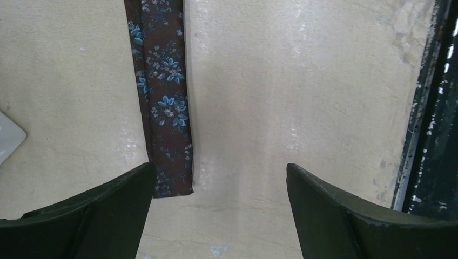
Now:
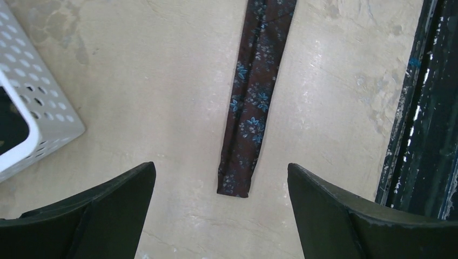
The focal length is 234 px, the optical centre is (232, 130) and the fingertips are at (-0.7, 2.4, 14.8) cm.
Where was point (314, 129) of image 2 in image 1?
[320, 74]
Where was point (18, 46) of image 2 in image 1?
out of view
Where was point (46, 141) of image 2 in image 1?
out of view
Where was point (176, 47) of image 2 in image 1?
out of view
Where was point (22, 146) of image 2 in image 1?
out of view
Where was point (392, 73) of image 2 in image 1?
out of view
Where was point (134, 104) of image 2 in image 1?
[77, 88]
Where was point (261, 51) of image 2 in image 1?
out of view
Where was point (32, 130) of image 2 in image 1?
out of view
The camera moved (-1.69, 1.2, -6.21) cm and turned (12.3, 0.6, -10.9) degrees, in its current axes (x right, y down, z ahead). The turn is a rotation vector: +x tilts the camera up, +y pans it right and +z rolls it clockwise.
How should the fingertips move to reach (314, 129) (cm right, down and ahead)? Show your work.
Same point in image 1: (320, 74)
Lens distortion: small
Without the rotation = (320, 74) rotated by (-12.3, -0.6, 10.9) degrees = (320, 142)
Parallax in y = 142 − 129 = 13 px
Pixels from centre = 142 − 130 = 12 px
Depth = (focal length × move down − pixels from centre × move ahead) / parallax = (234 × 1.2 − 12 × (-6.21)) / 13 = (280.8 − (-74.52)) / 13 = 355.32 / 13 = 27.3 cm
Right of the camera = (x − centre x) × depth / focal length = (314 − 232) × 27.3 / 234 = 9.6 cm
Down from the camera = (y − centre y) × depth / focal length = (129 − 130) × 27.3 / 234 = -0.1 cm
From the fingertips = (right, down, depth) − fingertips = (9.6, -0.1, 27.3) − (-0.7, 2.4, 14.8) = (10.3, -2.5, 12.5) cm
Between the fingers? no
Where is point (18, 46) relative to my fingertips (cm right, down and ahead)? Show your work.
Same point in image 1: out of view, so can't triangulate
Depth by eye ≈ 22.0 cm
Right of the camera ≈ -20.4 cm
Down from the camera ≈ -8.0 cm
From the fingertips = (right, down, depth) − fingertips = (-20.4, -8.0, 22.0) − (-0.7, 2.4, 14.8) = (-19.7, -10.4, 7.2) cm
Between the fingers? no
